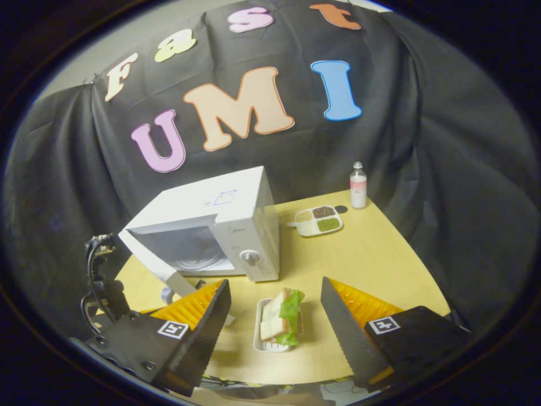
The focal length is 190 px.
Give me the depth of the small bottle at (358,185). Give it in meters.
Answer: 0.547
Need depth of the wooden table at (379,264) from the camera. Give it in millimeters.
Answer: 370
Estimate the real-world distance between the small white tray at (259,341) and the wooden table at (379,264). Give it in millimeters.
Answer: 347
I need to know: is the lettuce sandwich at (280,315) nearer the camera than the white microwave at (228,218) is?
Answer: yes
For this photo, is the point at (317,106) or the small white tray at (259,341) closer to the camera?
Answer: small white tray at (259,341)
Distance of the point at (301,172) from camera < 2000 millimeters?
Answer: yes
